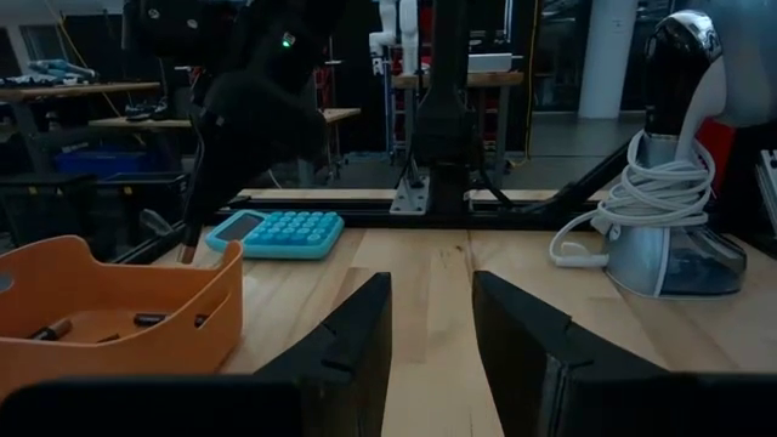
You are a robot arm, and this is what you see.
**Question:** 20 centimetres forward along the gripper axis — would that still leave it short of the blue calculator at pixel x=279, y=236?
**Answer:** Yes.

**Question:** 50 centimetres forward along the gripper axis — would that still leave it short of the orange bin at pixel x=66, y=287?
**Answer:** No.

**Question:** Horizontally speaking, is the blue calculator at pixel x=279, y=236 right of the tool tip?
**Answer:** No.

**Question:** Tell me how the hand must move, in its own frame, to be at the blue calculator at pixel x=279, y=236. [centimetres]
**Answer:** 14.6 to the left, 12.3 down, 34.3 forward

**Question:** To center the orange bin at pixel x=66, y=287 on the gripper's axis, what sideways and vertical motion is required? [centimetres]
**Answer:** 31.0 to the left, 12.3 down

